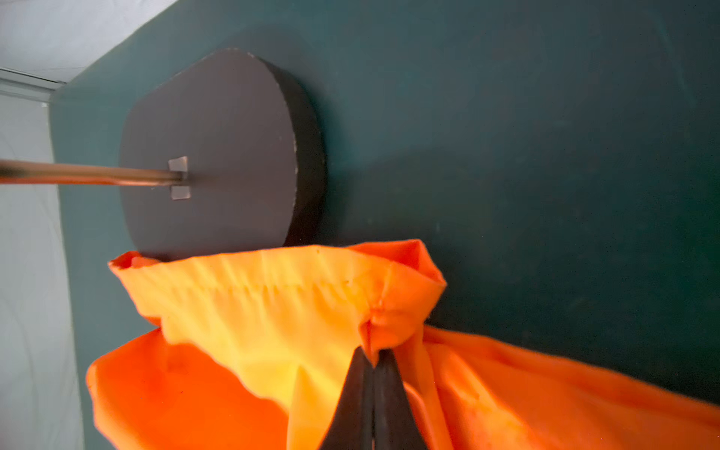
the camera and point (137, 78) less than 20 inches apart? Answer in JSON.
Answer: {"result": true}
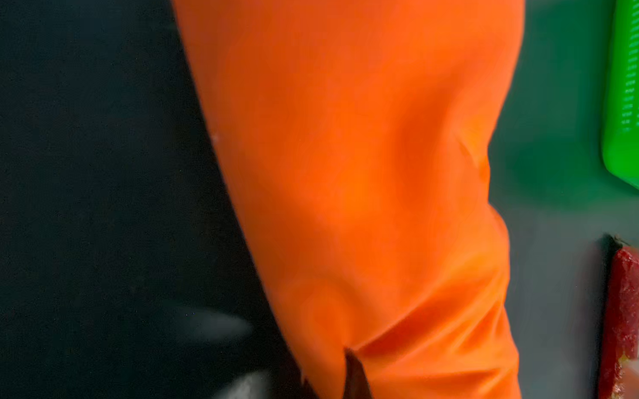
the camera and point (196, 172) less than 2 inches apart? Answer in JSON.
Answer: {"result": false}
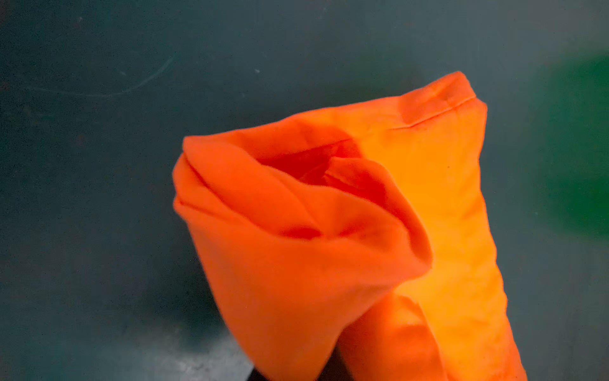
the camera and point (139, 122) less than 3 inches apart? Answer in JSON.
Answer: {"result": false}
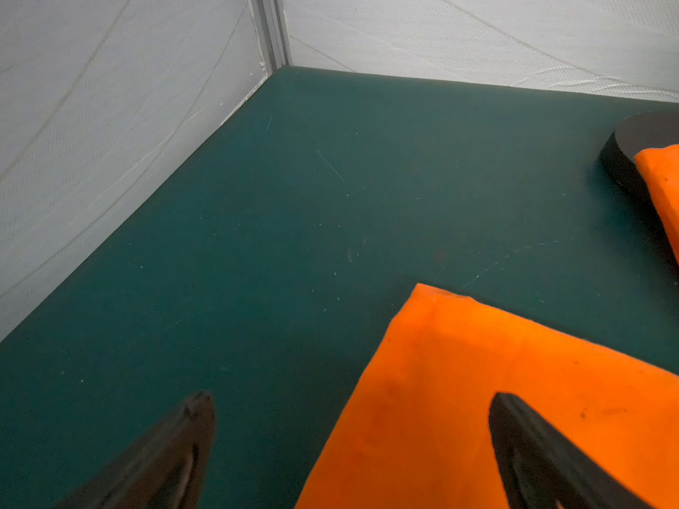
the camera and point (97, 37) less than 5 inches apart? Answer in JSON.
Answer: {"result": false}
